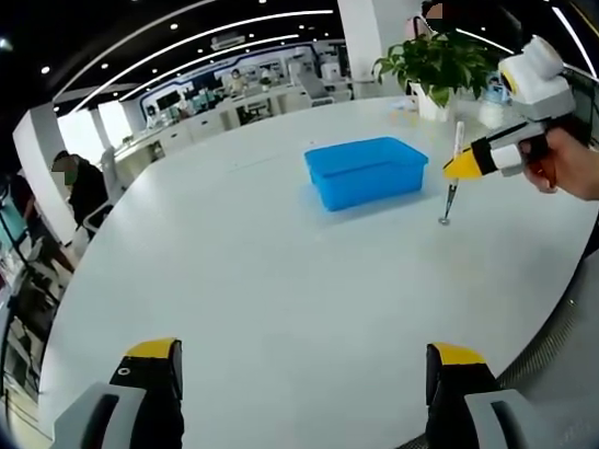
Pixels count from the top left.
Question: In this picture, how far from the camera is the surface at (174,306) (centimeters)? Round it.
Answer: 24 centimeters

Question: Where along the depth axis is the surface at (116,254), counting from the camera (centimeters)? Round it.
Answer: 36 centimeters

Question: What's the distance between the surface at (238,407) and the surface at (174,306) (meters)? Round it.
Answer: 0.15 meters

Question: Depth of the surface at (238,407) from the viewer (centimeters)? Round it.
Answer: 14 centimeters

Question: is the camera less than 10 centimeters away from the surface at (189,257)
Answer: Nope

